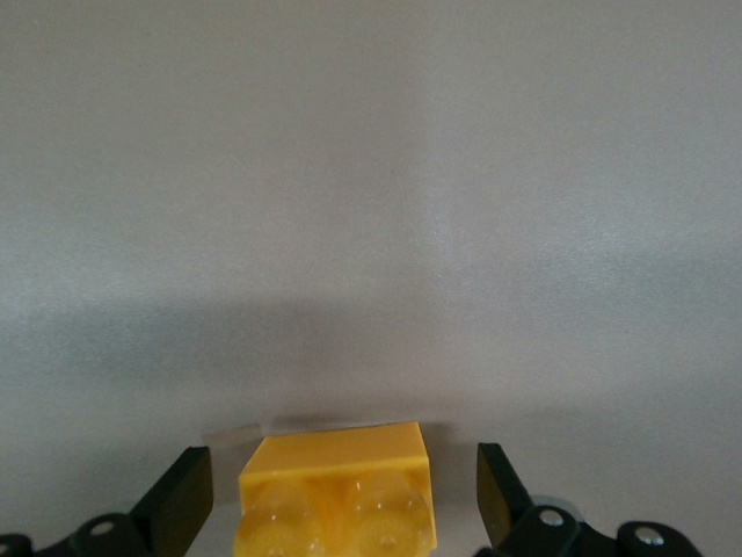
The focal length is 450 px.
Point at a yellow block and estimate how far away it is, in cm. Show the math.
Pixel: (343, 492)
Edges: (240, 489), (430, 489)
Size in the image = 430 - 240 = 190 px
True size ~ 6.3 cm
Depth = focal length * true size / size in the image = 450 * 6.3 / 190 = 14.9 cm
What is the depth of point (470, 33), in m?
0.19
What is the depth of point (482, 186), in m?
0.19
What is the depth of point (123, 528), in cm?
10.3
